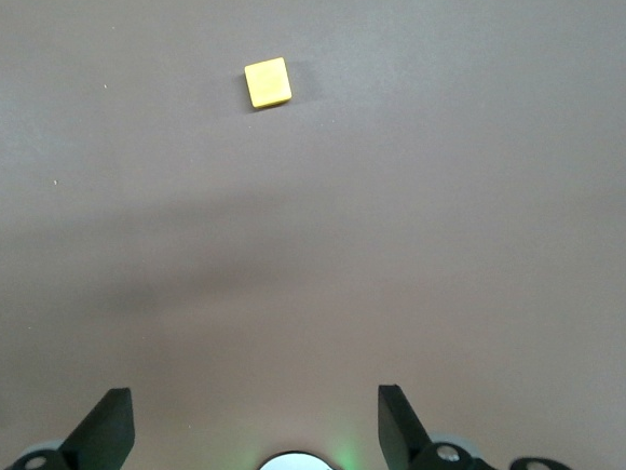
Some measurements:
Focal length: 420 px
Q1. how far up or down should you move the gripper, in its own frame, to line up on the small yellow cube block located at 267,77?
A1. 21.9cm up

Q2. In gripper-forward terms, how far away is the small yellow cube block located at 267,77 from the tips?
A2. 37.8cm

